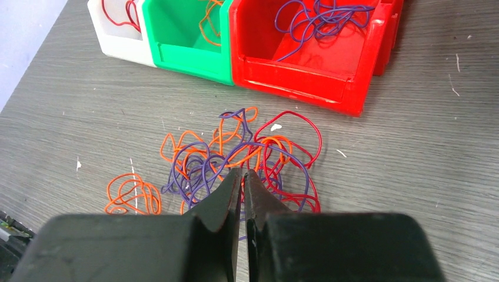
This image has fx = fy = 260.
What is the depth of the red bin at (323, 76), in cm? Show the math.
Physical span ≈ 12.7 cm
Opposite edges: (231, 58), (389, 58)
Span in pixels = 389 - 231 = 158 px
Distance from the camera = focal length × physical span / span in pixels = 260 × 12.7 / 158 = 20.9 cm
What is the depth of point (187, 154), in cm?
25.1
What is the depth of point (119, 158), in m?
0.316
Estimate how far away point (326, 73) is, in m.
0.191
